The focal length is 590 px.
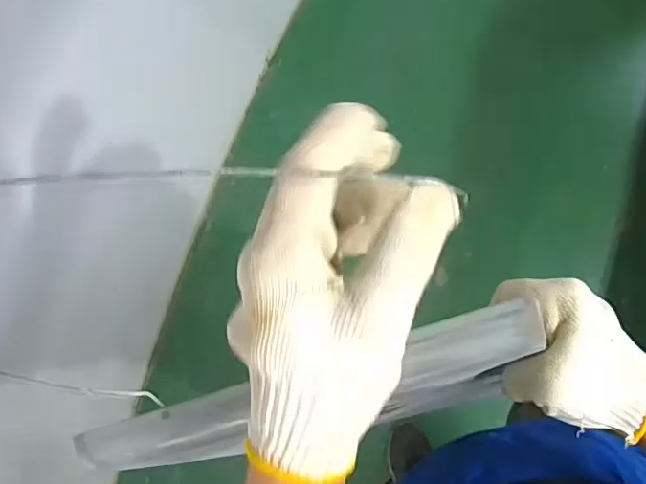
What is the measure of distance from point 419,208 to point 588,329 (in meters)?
0.157

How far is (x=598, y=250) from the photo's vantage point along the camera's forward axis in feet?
4.122

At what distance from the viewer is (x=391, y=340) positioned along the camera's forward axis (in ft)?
0.808

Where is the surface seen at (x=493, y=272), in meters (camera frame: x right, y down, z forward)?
(0.374, 0.063, 1.267)

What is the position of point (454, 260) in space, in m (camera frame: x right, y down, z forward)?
(0.297, 0.039, 1.322)

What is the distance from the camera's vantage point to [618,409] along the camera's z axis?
310mm

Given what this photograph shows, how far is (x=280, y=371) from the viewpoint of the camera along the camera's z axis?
0.239 m

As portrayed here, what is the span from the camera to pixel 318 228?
24.8 cm

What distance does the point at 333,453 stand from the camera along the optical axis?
24.8 cm

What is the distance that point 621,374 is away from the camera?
31.8 cm

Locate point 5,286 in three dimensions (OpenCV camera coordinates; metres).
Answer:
(-0.525, 0.055, 0.872)

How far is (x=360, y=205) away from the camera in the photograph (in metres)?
0.295

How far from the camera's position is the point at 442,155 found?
4.582 ft
